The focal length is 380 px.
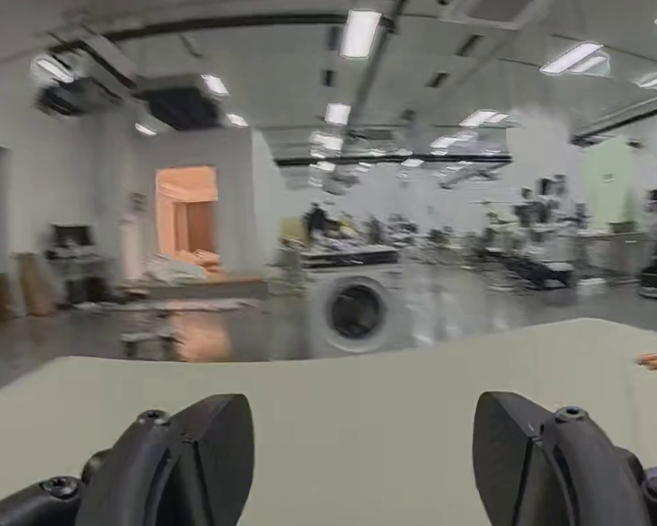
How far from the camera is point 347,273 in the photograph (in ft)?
7.68

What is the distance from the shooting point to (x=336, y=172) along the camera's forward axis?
885.6cm

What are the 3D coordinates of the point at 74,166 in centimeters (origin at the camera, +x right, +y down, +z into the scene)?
(-457.4, -160.6, 578.3)

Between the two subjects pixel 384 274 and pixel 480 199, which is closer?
pixel 384 274

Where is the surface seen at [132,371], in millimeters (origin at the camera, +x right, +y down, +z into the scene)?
(-619, 350, 1091)

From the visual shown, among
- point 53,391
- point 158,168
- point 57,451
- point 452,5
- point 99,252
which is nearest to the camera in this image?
point 57,451

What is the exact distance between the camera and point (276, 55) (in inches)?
321.11

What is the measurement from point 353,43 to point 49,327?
211.55 inches

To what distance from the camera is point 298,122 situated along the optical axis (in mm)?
9117

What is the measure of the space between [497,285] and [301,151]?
5.68 meters

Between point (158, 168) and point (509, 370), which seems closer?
point (509, 370)

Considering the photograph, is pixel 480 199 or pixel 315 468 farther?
pixel 480 199

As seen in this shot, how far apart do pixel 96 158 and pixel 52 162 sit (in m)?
1.05

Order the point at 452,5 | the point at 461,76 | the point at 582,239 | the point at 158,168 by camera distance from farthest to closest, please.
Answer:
1. the point at 461,76
2. the point at 158,168
3. the point at 582,239
4. the point at 452,5

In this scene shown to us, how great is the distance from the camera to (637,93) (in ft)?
24.76

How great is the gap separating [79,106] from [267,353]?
564.9 cm

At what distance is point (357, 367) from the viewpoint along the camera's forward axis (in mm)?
1119

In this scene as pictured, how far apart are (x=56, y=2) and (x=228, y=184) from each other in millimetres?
5012

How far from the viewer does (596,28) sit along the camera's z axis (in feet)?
19.78

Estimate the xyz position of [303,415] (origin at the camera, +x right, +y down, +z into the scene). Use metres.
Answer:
(-0.059, 0.342, 0.817)

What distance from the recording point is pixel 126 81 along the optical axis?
538.4 cm

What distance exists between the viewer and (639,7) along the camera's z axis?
485.6cm

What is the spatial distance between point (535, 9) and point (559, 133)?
4.30 metres
